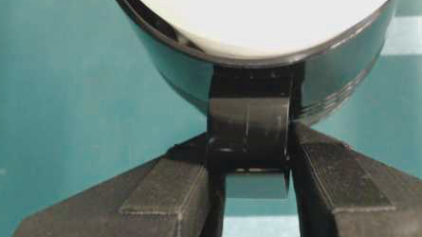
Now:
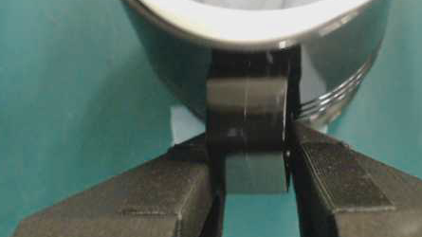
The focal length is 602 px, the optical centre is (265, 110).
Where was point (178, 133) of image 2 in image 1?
out of view
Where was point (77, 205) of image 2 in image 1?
on the gripper
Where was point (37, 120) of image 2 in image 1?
hidden
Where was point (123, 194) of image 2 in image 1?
on the gripper
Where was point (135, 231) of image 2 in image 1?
on the gripper
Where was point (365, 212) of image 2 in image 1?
on the gripper
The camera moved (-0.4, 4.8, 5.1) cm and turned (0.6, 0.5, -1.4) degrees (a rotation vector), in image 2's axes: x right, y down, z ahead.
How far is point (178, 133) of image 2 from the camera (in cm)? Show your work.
Same point in image 1: out of view, so can't triangulate
Estimated depth: about 19.6 cm
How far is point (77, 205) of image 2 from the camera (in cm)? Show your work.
Same point in image 1: it moves with the camera, so can't triangulate
Estimated depth: about 9.1 cm
